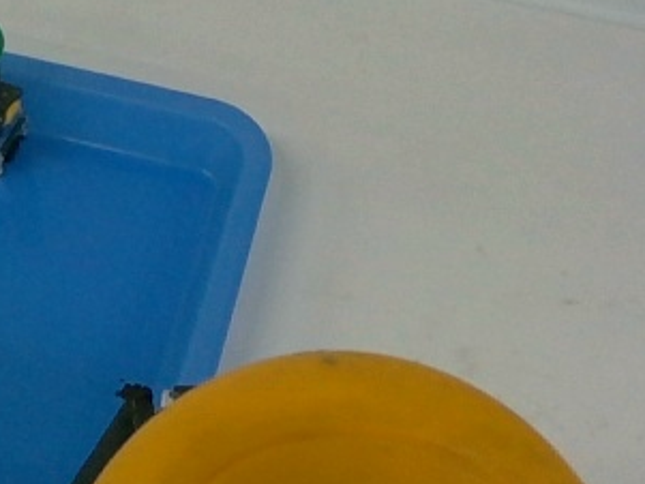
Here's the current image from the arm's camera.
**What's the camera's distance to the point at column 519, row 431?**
Approximately 69 millimeters

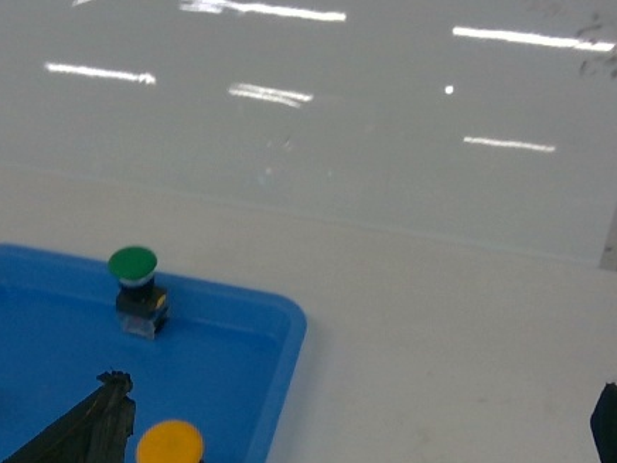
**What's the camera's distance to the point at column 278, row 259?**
Approximately 577 millimeters

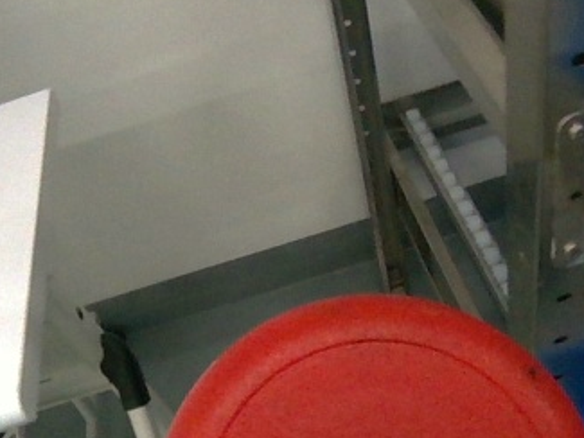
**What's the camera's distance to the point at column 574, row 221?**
Approximately 504 millimeters

